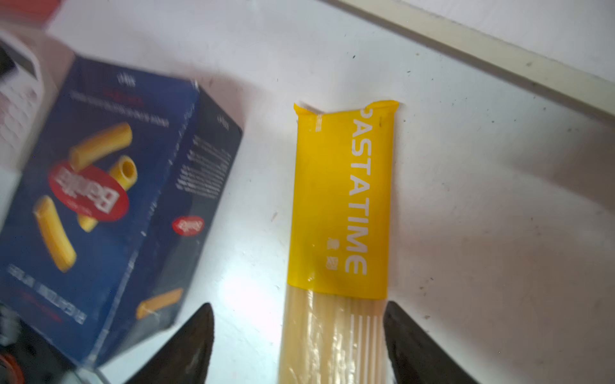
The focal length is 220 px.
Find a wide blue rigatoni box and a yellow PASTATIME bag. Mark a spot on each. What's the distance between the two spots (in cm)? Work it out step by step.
Wide blue rigatoni box: at (107, 224), depth ≈ 15.8 cm
Yellow PASTATIME bag: at (338, 263), depth ≈ 16.4 cm
Difference in the image plane ≈ 17.3 cm
Depth difference = 16.4 - 15.8 = 0.6 cm
Total distance = sqrt(difference in the image plane^2 + depth difference^2) = sqrt(17.3^2 + 0.6^2) = 17.3 cm
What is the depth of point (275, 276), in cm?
19.7
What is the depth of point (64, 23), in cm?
31.6
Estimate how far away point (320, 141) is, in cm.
18.7
